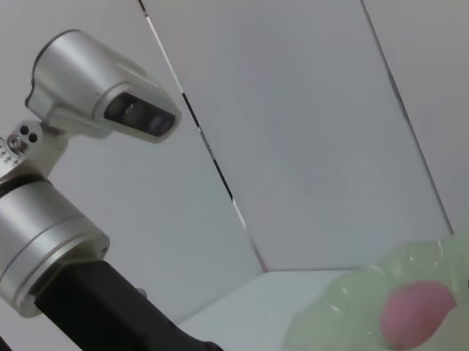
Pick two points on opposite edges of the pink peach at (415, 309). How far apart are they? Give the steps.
Real size ≈ 6.6 cm
Edges: (385, 340), (442, 283)
Apparent size = sqrt((442 - 385)^2 + (340 - 283)^2) = 81 px
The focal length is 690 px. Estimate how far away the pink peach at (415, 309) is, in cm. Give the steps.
Depth = focal length * real size / apparent size = 690 * 6.6 / 81 = 56.2 cm
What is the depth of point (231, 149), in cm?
93.9
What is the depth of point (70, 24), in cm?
88.0
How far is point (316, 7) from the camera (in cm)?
69.6
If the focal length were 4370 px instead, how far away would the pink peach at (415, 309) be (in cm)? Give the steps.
Depth = focal length * real size / apparent size = 4370 * 6.6 / 81 = 356.1 cm
